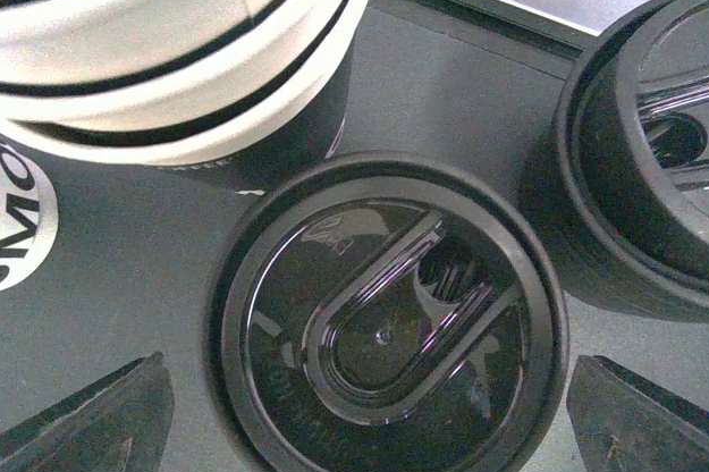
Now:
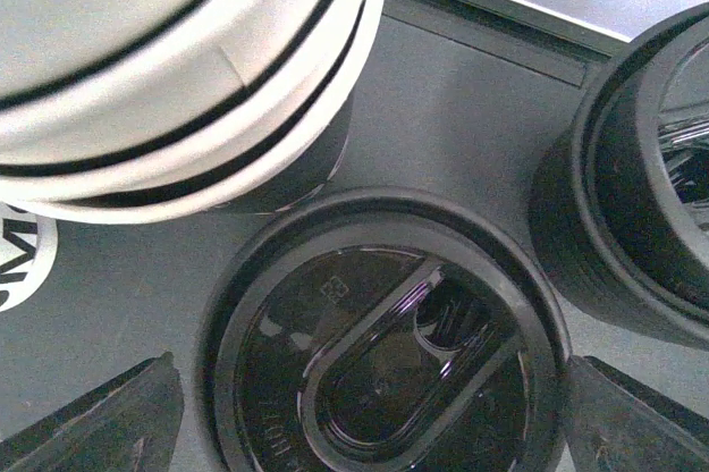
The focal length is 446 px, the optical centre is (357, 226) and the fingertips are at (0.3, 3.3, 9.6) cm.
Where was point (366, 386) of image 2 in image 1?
[369, 336]
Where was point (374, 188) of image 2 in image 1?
[371, 151]
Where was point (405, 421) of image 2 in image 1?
[406, 370]
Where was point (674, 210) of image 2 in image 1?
[653, 172]
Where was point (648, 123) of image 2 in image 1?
[627, 91]
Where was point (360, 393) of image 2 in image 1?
[362, 343]
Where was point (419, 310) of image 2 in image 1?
[420, 267]
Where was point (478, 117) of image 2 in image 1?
[469, 106]
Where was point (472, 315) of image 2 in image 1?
[471, 272]
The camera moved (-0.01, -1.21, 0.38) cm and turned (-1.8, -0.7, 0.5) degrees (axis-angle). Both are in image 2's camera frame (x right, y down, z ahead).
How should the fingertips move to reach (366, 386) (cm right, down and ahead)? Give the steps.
Same point in image 1: (369, 336)
Lens distortion: small
Corrected for the turn = (369, 336) rotated by (1.8, 0.7, -0.5) degrees = (375, 321)
Parallax in y = 321 - 386 = -65 px
Pixels from centre = 321 - 226 = 95 px
Depth = (focal length * move down - pixels from centre * move ahead) / parallax = (446 * (-1.21) - 95 * 0.38) / (-65) = (-539.66 - 36.1) / (-65) = -575.76 / (-65) = 8.9 cm
Right of the camera = (x - centre x) * depth / focal length = (366 - 357) * 8.9 / 446 = 0.2 cm
Down from the camera = (y - centre y) * depth / focal length = (386 - 226) * 8.9 / 446 = 3.2 cm
Offset = (right, down, depth) - fingertips = (0.2, 3.2, 8.9) - (0.3, 3.3, 9.6) = (-0.1, -0.1, -0.7) cm
Between the fingers? yes
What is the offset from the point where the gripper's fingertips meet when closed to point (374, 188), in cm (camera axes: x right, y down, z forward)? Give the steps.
Same point in image 1: (371, 151)
Lens distortion: small
Corrected for the turn = (371, 151) rotated by (1.8, 0.7, -0.5) degrees = (376, 136)
Parallax in y = 136 - 188 = -52 px
Pixels from centre = 136 - 226 = -90 px
Depth = (focal length * move down - pixels from centre * move ahead) / parallax = (446 * (-1.21) - (-90) * 0.38) / (-52) = (-539.66 - (-34.2)) / (-52) = -505.46 / (-52) = 9.7 cm
Right of the camera = (x - centre x) * depth / focal length = (374 - 357) * 9.7 / 446 = 0.4 cm
Down from the camera = (y - centre y) * depth / focal length = (188 - 226) * 9.7 / 446 = -0.8 cm
Offset = (right, down, depth) - fingertips = (0.4, -0.8, 9.7) - (0.3, 3.3, 9.6) = (0.1, -4.1, 0.1) cm
Between the fingers? no
